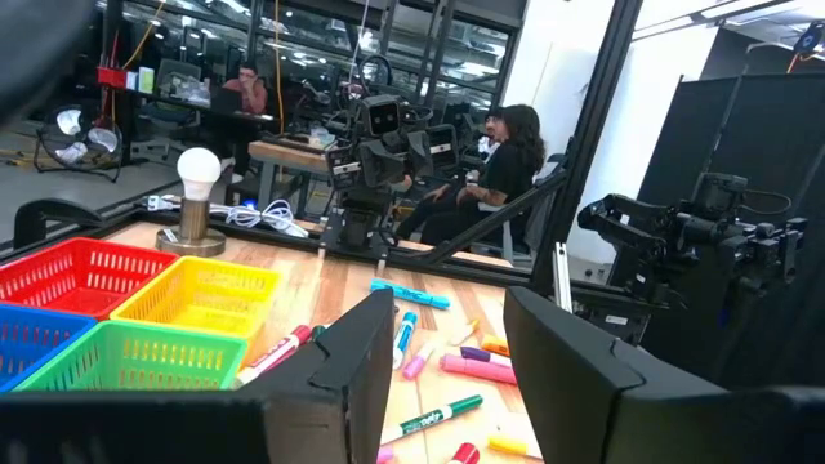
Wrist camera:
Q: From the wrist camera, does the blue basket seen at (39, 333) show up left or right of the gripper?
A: Left
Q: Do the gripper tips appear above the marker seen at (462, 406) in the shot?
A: Yes
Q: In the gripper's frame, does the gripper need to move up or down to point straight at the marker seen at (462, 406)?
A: Down
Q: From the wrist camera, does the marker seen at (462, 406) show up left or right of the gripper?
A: Right
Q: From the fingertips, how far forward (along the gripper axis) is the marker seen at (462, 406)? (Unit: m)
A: 0.229 meters
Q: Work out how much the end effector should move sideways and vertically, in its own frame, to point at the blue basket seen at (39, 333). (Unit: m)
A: Left: 0.301 meters and down: 0.124 meters
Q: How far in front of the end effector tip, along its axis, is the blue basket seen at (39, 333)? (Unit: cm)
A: 17.6 centimeters
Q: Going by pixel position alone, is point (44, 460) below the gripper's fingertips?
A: Yes
